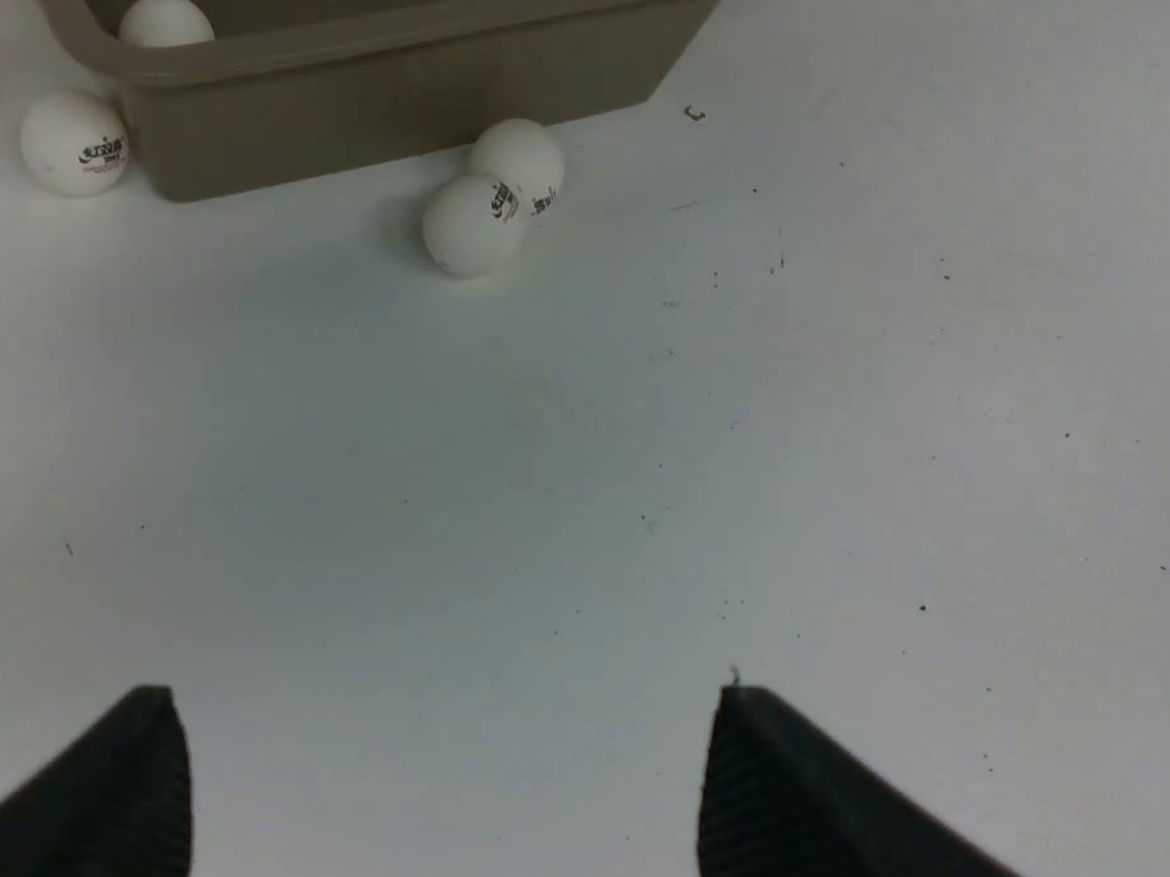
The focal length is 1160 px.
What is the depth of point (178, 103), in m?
0.40
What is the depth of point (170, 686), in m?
0.35
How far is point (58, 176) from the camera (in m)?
0.43
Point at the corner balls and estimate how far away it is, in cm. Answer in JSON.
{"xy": [72, 143], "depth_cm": 42.7}
